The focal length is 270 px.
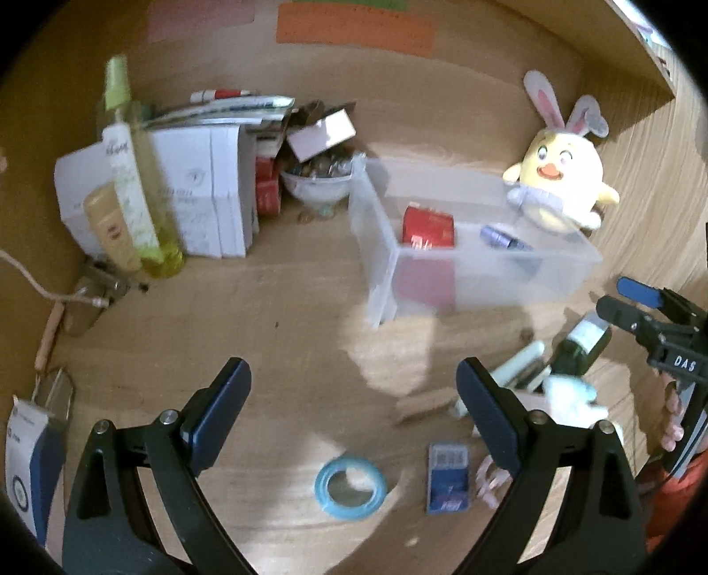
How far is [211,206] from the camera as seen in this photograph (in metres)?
0.211

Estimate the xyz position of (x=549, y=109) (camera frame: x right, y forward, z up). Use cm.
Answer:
(32.3, 28.9, 29.2)

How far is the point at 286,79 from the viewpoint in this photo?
263mm

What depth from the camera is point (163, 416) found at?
0.063 m

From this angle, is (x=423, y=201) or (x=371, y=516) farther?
(x=423, y=201)

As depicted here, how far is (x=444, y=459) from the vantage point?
137mm

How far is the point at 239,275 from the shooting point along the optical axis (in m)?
0.240

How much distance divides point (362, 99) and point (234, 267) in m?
0.272

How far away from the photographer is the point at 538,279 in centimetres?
21.4

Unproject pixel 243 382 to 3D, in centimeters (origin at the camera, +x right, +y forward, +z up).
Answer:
(-4.4, 9.7, -3.8)

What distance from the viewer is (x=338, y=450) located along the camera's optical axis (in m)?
0.145

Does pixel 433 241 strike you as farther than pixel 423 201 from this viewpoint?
No

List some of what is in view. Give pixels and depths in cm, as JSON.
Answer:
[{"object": "small blue packet", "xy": [448, 480], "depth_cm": 12.6}]

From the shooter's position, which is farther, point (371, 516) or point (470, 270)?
point (470, 270)

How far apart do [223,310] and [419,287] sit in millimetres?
159

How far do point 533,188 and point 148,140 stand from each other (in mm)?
466

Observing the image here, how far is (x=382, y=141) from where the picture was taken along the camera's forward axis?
1.160 ft

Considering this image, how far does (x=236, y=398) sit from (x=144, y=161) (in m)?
0.205
